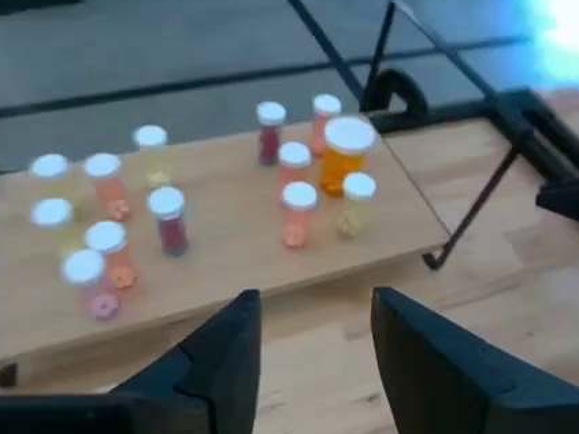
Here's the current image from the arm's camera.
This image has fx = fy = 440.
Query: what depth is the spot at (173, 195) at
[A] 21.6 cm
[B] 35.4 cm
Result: [B]
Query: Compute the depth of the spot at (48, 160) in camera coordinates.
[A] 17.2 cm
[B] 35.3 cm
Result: [B]
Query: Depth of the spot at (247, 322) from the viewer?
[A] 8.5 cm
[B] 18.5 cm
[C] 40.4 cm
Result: [A]
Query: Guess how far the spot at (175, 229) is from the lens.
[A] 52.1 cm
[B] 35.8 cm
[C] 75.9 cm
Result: [B]
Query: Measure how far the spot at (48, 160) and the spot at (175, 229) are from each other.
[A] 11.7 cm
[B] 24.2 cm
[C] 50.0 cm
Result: [A]
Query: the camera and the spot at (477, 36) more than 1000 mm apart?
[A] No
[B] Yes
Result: [B]
